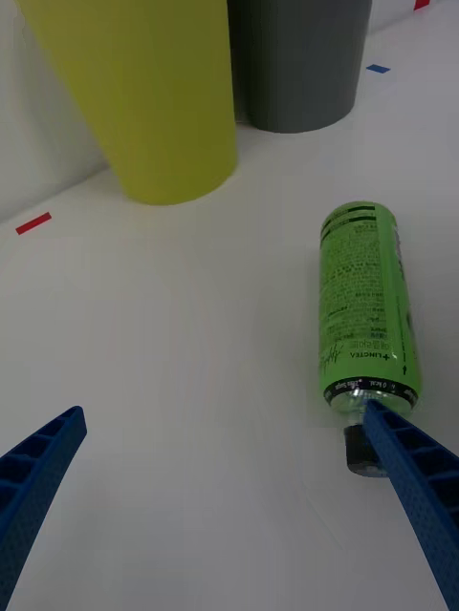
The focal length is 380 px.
Could you estimate how far the spot at (43,75) is from the camera? Roughly is fine.
44 centimeters
is the camera less than 10 centimeters away from the PET bottle at (368,305)
Write 1 for yes and 0 for no.
0
57 centimeters — is the spot at (234,213) closer than that to the camera? Write 1 for yes and 0 for no.
1
